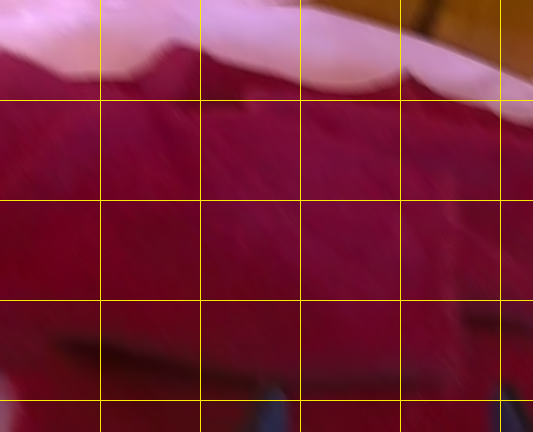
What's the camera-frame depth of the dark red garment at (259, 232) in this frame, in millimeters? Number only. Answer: 185
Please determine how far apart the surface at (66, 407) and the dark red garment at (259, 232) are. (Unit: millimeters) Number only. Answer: 91
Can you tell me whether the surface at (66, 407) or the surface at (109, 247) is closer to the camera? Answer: surface at (66, 407)
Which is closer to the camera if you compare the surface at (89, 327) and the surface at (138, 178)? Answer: surface at (89, 327)
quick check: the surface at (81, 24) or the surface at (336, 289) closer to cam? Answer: surface at (336, 289)
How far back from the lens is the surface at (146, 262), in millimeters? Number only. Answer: 175
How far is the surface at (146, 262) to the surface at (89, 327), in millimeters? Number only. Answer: 31
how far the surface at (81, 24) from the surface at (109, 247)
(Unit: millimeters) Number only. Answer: 227
